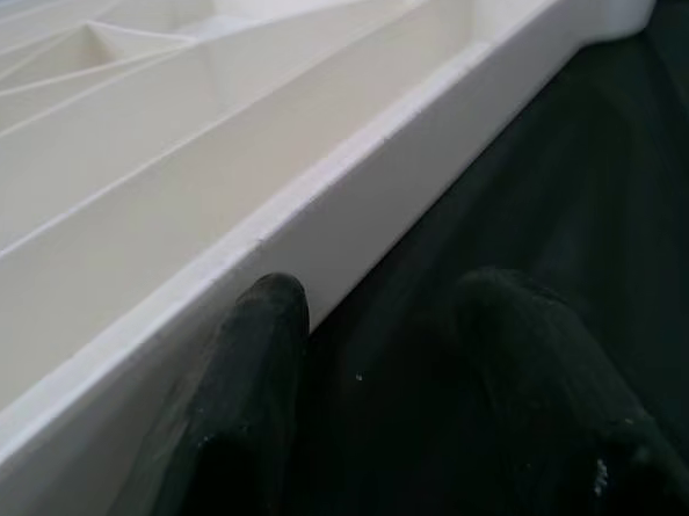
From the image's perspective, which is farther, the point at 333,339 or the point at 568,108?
the point at 568,108

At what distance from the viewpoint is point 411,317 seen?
120 millimetres

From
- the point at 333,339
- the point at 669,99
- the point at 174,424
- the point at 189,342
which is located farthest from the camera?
the point at 669,99

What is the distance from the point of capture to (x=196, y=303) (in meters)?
0.080

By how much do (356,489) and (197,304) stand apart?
0.151 ft

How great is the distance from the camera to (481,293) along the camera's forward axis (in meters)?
0.085

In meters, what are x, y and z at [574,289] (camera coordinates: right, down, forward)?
(0.061, 0.008, 0.124)

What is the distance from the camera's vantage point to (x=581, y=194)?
0.152m

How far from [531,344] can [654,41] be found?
9.17 inches

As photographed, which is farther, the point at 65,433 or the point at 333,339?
the point at 333,339

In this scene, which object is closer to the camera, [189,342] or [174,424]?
[174,424]

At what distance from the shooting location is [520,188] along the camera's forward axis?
15.6 cm

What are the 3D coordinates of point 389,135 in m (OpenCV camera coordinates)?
(0.011, -0.029, 0.112)

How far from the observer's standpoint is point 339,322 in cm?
12.1

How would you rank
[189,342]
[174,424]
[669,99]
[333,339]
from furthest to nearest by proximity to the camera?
[669,99]
[333,339]
[189,342]
[174,424]

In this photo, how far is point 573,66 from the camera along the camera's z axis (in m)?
0.219

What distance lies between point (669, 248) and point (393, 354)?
8.6cm

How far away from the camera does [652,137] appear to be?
0.558ft

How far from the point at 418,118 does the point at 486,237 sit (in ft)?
0.138

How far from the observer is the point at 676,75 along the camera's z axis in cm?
19.9

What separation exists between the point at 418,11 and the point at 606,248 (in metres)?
0.112

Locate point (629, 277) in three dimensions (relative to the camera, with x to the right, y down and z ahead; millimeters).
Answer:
(76, 5, 125)
